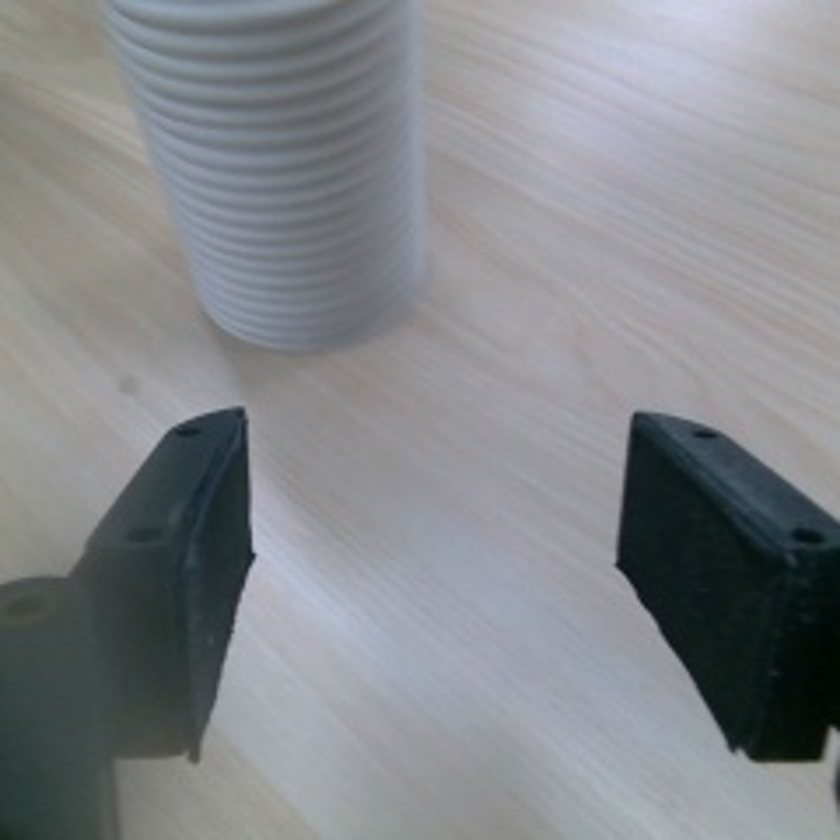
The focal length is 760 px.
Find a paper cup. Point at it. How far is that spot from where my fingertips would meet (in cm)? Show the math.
Where the fingertips would meet: pixel (429, 463), depth ≈ 11.2 cm
Paper cup: pixel (274, 82), depth ≈ 15.5 cm
Forward = object depth - fingertip depth = 15.5 - 11.2 = 4.3 cm
Right of the fingertips ≈ -2.8 cm
Down from the fingertips ≈ -7.5 cm
Straight-line distance = sqrt(forward^2 + right^2 + down^2) = sqrt(4.3^2 + (-2.8)^2 + (-7.5)^2) = 9.1 cm
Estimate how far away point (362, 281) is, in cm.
20.7
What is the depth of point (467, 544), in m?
0.186
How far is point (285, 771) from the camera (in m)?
0.159
